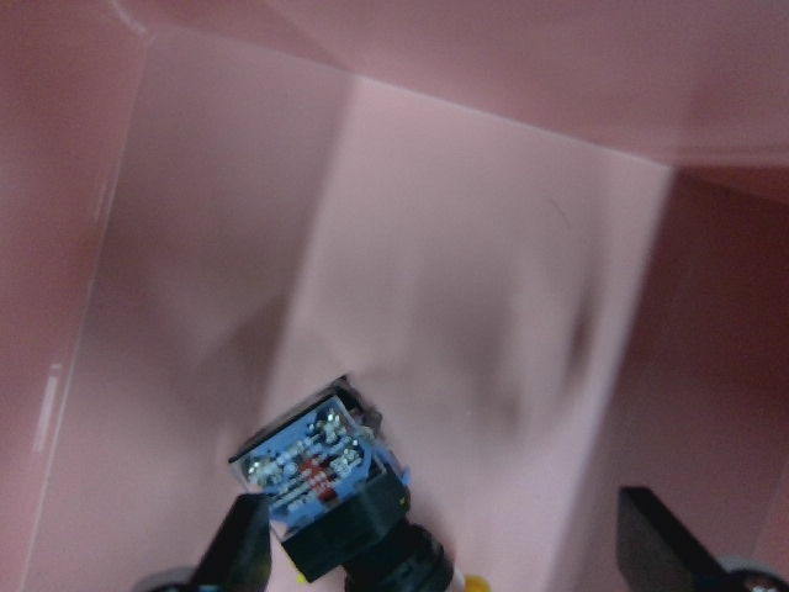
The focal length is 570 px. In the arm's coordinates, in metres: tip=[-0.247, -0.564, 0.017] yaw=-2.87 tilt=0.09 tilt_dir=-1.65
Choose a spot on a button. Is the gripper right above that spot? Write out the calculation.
Button: pixel (329, 493)
Where the gripper would land: (435, 486)
Error right in the picture ≈ -0.030 m
Error up in the picture ≈ 0.009 m
Picture right, in the arm's axes = (cos(yaw), sin(yaw)) = (cos(-2.87), sin(-2.87)) = (-0.963, -0.268)
Picture up, in the arm's axes = (-sin(yaw), cos(yaw)) = (0.268, -0.963)
Move = error right · picture right + error up · picture up = -0.030 · (-0.963, -0.268) + 0.009 · (0.268, -0.963) = (0.031, -0.001) m
New position = tip + move = (-0.247, -0.564) + (0.031, -0.001) = (-0.216, -0.565) m
Length of the move = √(0.031² + (-0.001)²) = 0.031 m
Lined up (within 0.02 m)? 0.031 ≥ 0.02, so no
